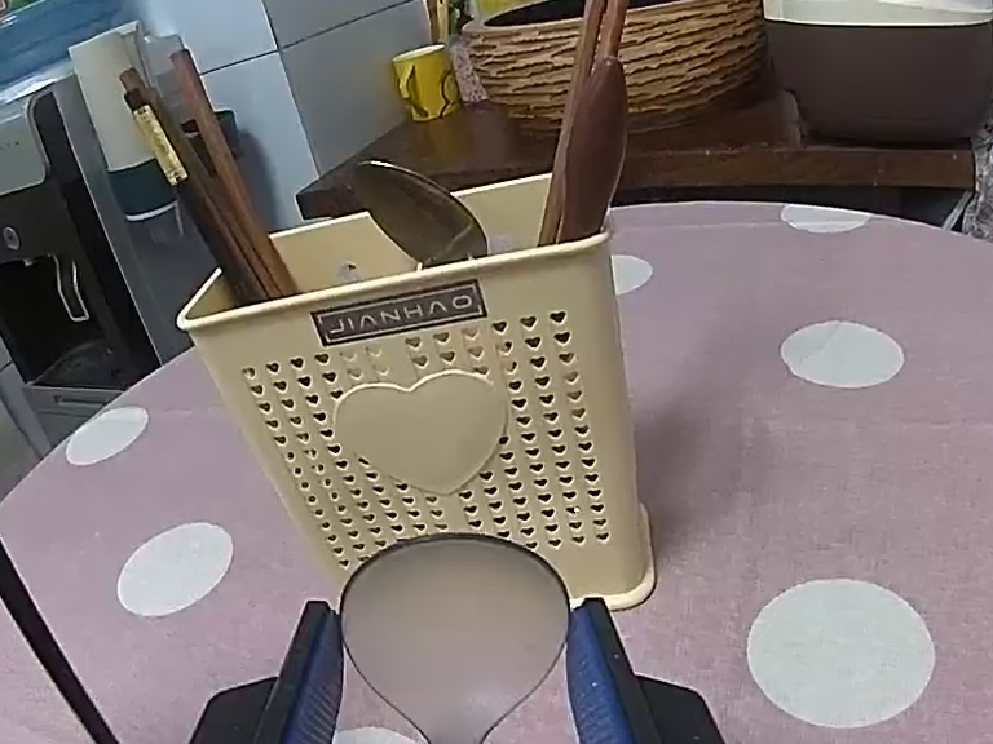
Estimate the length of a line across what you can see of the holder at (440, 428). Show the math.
True size ≈ 13.0 cm
Opposite edges: (245, 437), (624, 386)
Size in the image = √((624 − 245)² + (437 − 386)²) = 382 px
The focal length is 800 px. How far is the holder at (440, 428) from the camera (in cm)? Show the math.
Distance from the camera = focal length × true size / size in the image = 800 × 13.0 / 382 = 27.2 cm
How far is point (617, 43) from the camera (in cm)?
25.0
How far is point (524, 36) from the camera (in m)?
0.770
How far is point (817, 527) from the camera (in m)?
0.305
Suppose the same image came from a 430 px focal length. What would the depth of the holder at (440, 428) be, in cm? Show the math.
Distance from the camera = focal length × true size / size in the image = 430 × 13.0 / 382 = 14.6 cm
